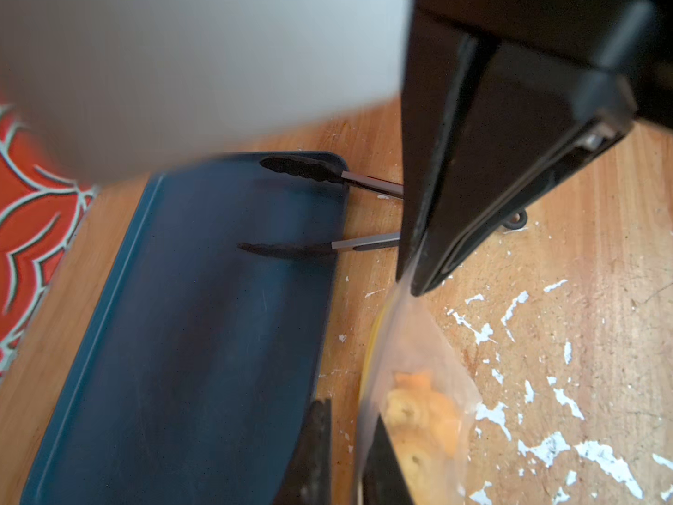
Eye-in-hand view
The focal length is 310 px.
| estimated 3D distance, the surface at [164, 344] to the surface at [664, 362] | 41.6 centimetres |
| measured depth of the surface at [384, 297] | 27.7 centimetres |
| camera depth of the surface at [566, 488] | 20.4 centimetres |
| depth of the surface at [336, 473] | 24.7 centimetres |
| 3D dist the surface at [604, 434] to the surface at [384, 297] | 17.2 centimetres |
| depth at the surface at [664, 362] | 20.7 centimetres |
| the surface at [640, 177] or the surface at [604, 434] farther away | The surface at [640, 177] |
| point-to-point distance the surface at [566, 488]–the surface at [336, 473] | 15.7 centimetres |
